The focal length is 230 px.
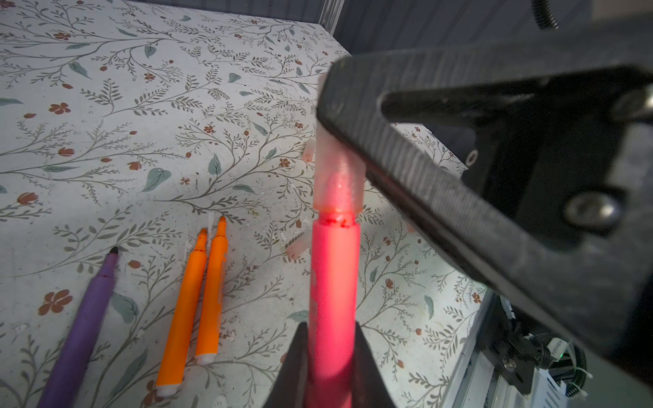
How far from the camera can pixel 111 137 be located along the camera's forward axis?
0.25m

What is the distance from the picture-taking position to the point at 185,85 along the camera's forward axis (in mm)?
333

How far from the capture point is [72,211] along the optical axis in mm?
200

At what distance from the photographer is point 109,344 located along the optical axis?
166mm

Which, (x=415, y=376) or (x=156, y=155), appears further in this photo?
(x=156, y=155)

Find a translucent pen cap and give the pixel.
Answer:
[339, 184]

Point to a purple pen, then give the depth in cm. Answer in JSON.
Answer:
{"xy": [88, 318], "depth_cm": 16.0}

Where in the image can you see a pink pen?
(333,279)

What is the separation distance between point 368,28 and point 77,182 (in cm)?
71.7

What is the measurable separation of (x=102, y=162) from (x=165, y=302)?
0.505 feet

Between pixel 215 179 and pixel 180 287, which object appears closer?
pixel 180 287

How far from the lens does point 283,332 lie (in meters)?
0.21

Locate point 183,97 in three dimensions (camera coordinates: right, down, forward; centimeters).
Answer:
(-20.1, -14.0, 32.0)

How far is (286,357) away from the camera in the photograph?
2.61 inches

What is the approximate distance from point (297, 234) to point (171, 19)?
436 millimetres

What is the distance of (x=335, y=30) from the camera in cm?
72.8

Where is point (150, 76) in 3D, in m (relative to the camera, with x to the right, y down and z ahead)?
(-0.246, -0.165, 0.318)

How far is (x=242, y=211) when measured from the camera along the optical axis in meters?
0.26

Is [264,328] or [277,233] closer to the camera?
[264,328]

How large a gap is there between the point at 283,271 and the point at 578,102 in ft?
0.77
